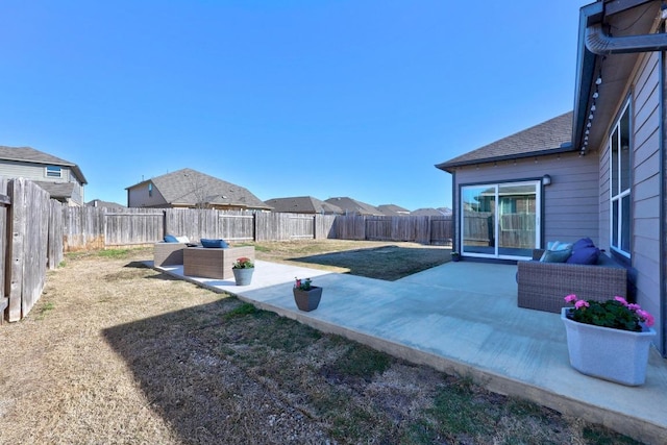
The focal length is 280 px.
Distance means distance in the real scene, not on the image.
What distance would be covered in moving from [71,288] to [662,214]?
316 inches

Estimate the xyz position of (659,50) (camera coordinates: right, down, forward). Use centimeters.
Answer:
(258, -136, 219)

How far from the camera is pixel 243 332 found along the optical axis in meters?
3.10

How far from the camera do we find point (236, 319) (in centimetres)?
351

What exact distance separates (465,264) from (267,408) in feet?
21.7

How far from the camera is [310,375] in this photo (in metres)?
2.19

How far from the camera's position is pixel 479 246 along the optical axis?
747 cm

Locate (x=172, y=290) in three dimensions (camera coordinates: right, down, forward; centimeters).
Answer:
(-284, 120, 487)

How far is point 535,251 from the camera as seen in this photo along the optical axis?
5.06 meters

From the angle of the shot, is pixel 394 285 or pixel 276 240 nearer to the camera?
pixel 394 285

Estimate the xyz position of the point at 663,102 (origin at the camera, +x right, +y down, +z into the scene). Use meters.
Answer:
(2.61, -0.95, 2.18)

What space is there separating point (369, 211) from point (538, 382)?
129 ft

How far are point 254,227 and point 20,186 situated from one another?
1157 centimetres

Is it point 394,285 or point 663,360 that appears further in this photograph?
point 394,285

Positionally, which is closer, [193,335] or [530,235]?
[193,335]

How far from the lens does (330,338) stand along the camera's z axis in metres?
2.89

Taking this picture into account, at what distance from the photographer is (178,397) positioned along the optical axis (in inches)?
76.0

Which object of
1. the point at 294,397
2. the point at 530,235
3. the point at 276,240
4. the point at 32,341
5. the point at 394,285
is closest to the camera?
the point at 294,397

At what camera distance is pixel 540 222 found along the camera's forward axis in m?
6.57

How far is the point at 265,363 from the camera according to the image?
241 centimetres

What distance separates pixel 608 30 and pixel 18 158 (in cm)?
2558

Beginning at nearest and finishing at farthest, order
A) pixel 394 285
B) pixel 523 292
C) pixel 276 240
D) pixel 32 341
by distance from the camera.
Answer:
pixel 32 341 < pixel 523 292 < pixel 394 285 < pixel 276 240

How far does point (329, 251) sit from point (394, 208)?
1544 inches
